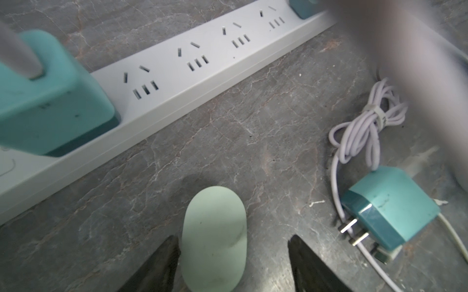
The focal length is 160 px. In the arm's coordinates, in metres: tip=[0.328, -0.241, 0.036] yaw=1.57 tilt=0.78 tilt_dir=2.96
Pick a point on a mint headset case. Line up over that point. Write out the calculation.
Mint headset case: at (213, 235)
Where the gripper would land: (231, 238)
Gap right in the picture: about -0.011 m
Gap up in the picture: about 0.002 m
Picture right, in the arm's axes = (cos(yaw), sin(yaw)) = (cos(1.57), sin(1.57)) = (0.001, 1.000)
Picture up, in the arm's axes = (-sin(yaw), cos(yaw)) = (-1.000, 0.001)
Move = gap right * picture right + gap up * picture up = -0.011 * (0.001, 1.000) + 0.002 * (-1.000, 0.001) = (-0.002, -0.011) m
Goal = tip + move = (0.328, -0.241) + (-0.002, -0.011) = (0.326, -0.252) m
Distance to move = sqrt((-0.002)^2 + (-0.011)^2) = 0.011 m
Lined up to begin with (within 0.02 m)? 0.011 < 0.02, so yes
